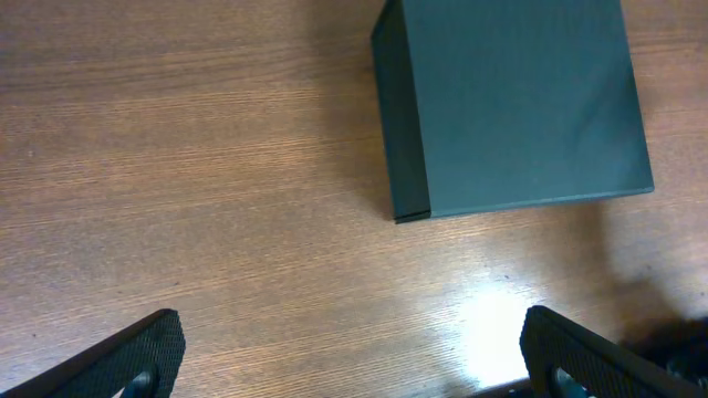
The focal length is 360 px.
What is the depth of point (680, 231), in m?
0.406
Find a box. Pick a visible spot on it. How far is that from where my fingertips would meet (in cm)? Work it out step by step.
Where the fingertips would meet: at (351, 326), depth ≈ 9.5 cm
Box: at (510, 101), depth ≈ 27.4 cm
Forward = object depth - fingertip depth = 27.4 - 9.5 = 17.9 cm
Right of the fingertips ≈ 12.0 cm
Down from the fingertips ≈ -10.9 cm
Total distance = √(forward² + right² + down²) = √(17.9² + 12.0² + (-10.9)²) = 24.1 cm
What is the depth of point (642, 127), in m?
0.300
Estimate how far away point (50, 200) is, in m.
0.274
